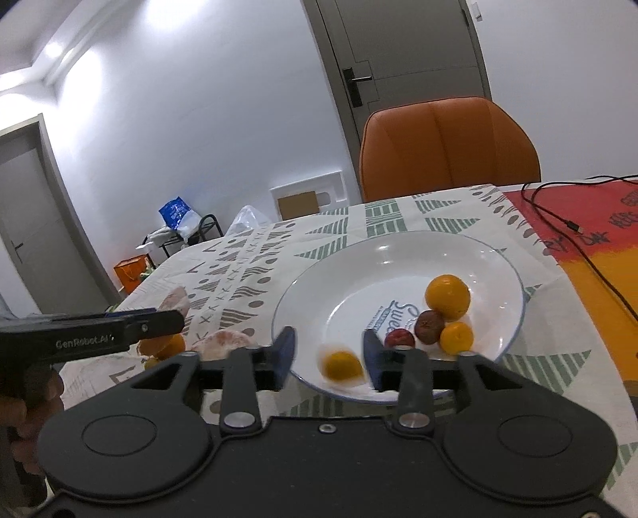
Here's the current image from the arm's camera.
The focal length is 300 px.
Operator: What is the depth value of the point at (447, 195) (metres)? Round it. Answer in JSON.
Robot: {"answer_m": 0.47}
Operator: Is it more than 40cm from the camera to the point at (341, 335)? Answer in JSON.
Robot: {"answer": false}
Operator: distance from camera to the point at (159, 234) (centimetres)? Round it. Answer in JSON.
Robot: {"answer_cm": 190}
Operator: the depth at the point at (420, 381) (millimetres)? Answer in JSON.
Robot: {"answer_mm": 73}
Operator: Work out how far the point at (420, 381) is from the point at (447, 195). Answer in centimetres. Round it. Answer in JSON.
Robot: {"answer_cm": 46}
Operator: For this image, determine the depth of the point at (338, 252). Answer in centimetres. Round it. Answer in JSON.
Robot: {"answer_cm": 32}
